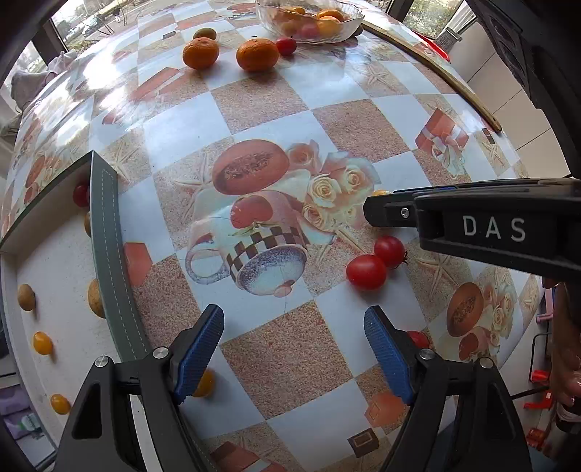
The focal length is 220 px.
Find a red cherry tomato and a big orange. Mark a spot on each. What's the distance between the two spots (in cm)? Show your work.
Red cherry tomato: at (366, 271), depth ≈ 12.3 cm
Big orange: at (261, 58), depth ≈ 14.1 cm
Gap across the image ≈ 19.0 cm
Depth gap = 14.1 - 12.3 = 1.8 cm
Distance = √(gap across the image² + depth gap²) = √(19.0² + 1.8²) = 19.1 cm
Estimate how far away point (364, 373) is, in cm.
12.8
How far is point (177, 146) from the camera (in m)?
0.14
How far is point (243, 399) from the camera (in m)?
0.12
